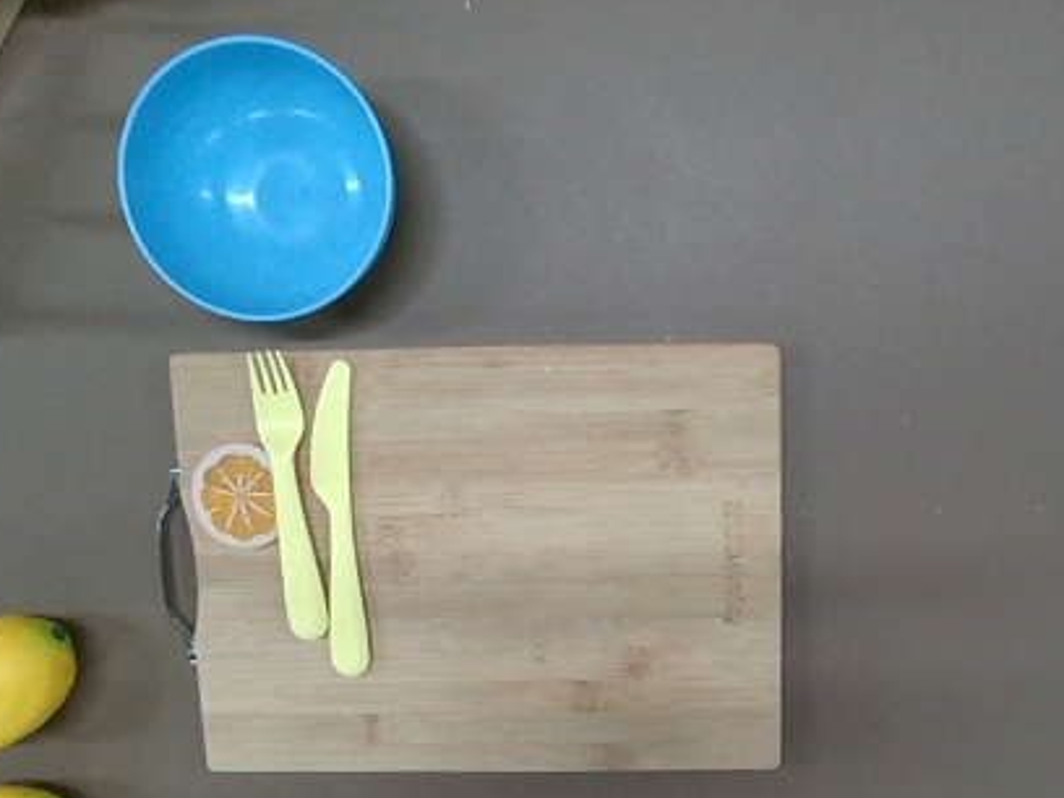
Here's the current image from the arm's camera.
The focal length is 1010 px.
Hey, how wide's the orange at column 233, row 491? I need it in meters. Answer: About 0.046 meters
